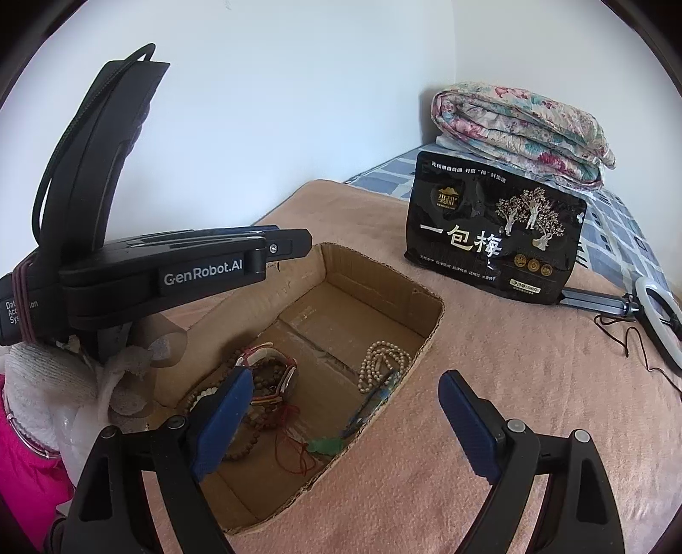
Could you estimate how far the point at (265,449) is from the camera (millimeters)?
184 mm
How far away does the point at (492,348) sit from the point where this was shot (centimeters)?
24.6 cm
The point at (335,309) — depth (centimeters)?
29.8 cm
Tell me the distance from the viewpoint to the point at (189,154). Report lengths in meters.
0.332 m
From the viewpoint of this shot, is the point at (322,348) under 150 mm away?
nope
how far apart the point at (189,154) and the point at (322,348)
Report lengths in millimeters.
354 mm
